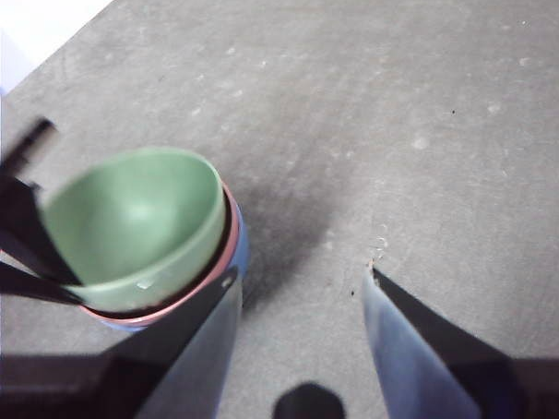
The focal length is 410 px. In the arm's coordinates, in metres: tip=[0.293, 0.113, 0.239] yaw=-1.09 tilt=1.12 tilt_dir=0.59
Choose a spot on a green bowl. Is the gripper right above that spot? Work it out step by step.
Green bowl: at (128, 221)
Going straight down, the gripper lands: below the picture
Error right in the picture ≈ -0.193 m
Error up in the picture ≈ 0.165 m
Picture right, in the arm's axes = (cos(yaw), sin(yaw)) = (cos(-1.09), sin(-1.09)) = (0.462, -0.887)
Picture up, in the arm's axes = (-sin(yaw), cos(yaw)) = (0.887, 0.462)
Move = error right × picture right + error up × picture up = -0.193 × (0.462, -0.887) + 0.165 × (0.887, 0.462) = (0.057, 0.247) m
Target = tip + move = (0.293, 0.113) + (0.057, 0.247) = (0.350, 0.360) m
Length of the move = √(0.057² + 0.247²) = 0.253 m
Lined up (within 0.02 m)? 0.253 ≥ 0.02, so no
